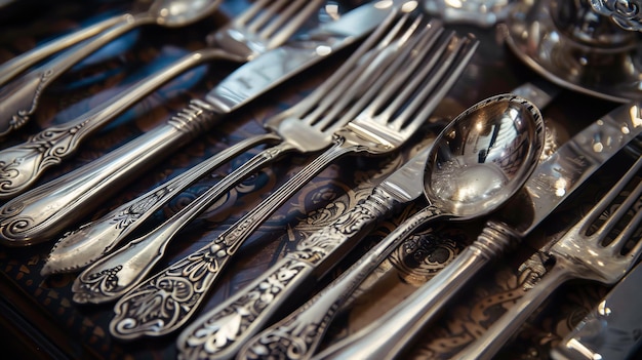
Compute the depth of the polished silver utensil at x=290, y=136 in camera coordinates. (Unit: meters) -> About 0.379 meters
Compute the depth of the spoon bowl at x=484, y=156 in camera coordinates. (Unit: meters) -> About 0.356 meters
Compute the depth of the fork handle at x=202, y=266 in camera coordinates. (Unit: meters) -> About 0.325 meters
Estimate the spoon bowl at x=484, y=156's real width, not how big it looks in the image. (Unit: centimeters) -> About 3.7 centimeters
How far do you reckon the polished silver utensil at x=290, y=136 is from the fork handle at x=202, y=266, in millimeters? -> About 79 millimeters
